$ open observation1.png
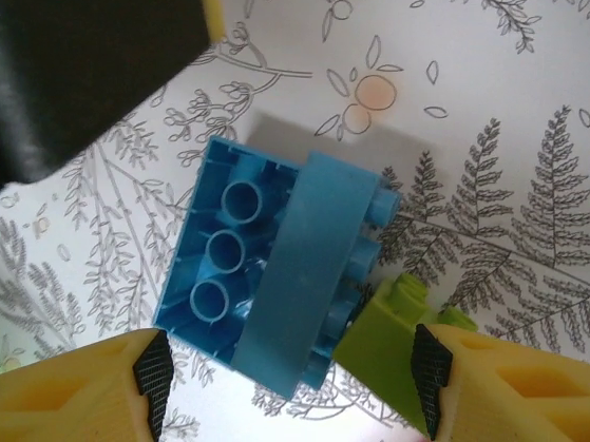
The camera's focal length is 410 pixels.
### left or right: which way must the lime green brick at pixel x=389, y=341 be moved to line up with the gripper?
left

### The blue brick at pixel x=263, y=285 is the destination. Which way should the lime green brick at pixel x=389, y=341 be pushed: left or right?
left

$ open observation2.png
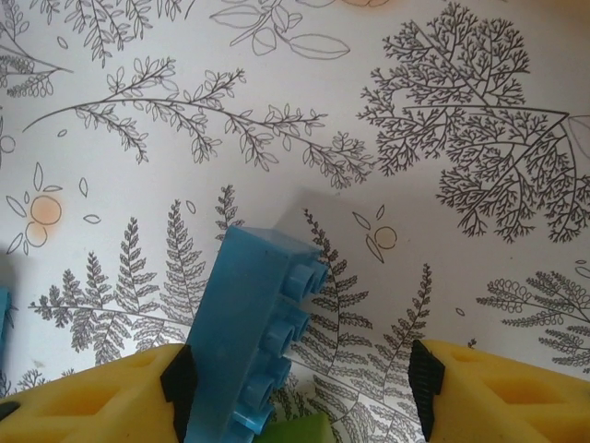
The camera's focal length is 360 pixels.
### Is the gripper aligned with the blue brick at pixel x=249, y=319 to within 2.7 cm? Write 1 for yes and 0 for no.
1

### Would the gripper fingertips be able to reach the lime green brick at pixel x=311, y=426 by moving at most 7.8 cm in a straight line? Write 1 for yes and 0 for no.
1

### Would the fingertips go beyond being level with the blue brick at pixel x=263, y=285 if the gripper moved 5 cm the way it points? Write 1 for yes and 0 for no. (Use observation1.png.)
1

